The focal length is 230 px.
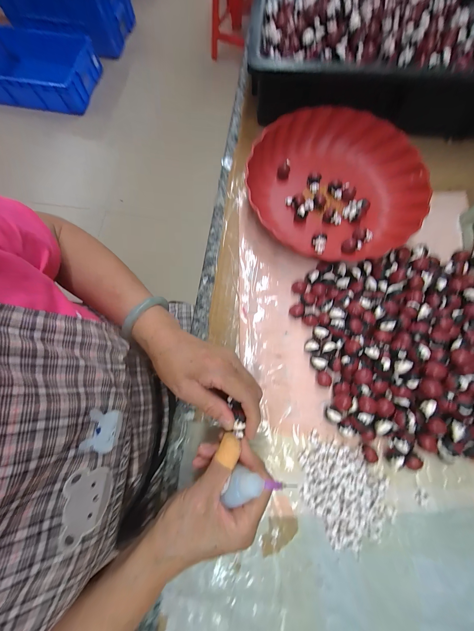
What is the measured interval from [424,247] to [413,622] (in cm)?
43.1

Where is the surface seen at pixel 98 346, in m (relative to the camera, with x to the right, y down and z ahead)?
(-0.124, 0.028, 0.207)

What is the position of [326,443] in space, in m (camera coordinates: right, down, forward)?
(0.106, 0.151, 0.273)

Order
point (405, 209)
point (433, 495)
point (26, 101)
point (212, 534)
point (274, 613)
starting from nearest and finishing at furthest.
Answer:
point (212, 534) → point (274, 613) → point (433, 495) → point (405, 209) → point (26, 101)

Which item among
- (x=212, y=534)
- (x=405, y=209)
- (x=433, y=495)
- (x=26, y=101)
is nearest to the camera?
(x=212, y=534)

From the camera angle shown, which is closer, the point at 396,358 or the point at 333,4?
the point at 396,358

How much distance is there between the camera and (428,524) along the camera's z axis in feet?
0.867

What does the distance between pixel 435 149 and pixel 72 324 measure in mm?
600

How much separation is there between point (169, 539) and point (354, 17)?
0.696 m

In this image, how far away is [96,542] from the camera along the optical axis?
186 mm

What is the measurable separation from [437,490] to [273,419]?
20.2cm

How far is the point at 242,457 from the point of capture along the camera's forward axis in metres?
0.213

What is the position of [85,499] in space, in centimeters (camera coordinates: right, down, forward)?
(-11.8, 14.3, 18.0)

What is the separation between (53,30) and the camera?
1.578 meters

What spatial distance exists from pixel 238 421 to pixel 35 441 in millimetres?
151

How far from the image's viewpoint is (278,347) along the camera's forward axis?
0.306 meters

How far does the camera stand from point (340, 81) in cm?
32.3

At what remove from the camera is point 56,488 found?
0.539 feet

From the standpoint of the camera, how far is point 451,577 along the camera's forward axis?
25.2 cm

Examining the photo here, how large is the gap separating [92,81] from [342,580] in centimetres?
246.7

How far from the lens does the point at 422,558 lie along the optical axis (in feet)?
0.836

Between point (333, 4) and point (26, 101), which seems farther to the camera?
point (26, 101)
